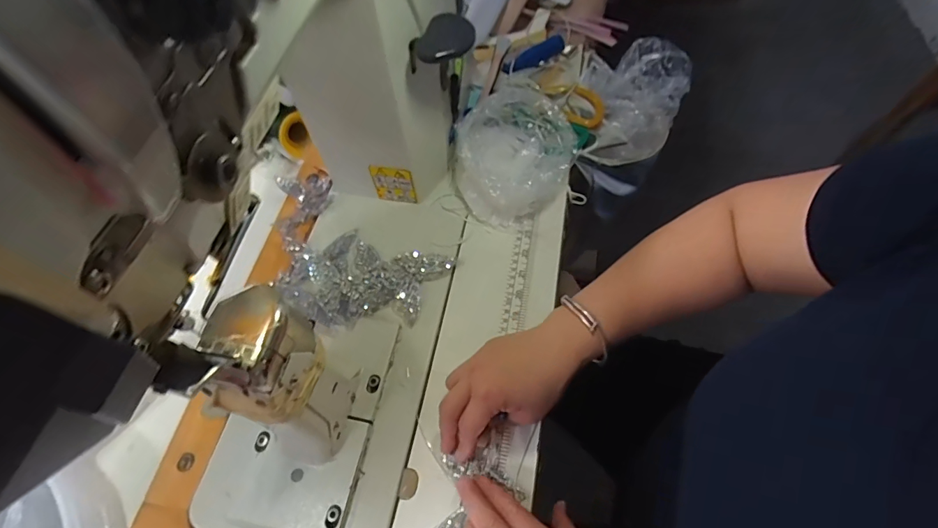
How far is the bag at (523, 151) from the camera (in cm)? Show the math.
Edge pixels: (463, 200), (563, 113)
Physical size ≈ 15.2 cm
Size in the image = √((563 − 463)² + (200 − 113)²) = 133 px
Focal length ≈ 450 px
Depth = focal length × physical size / size in the image = 450 × 15.2 / 133 = 51.4 cm
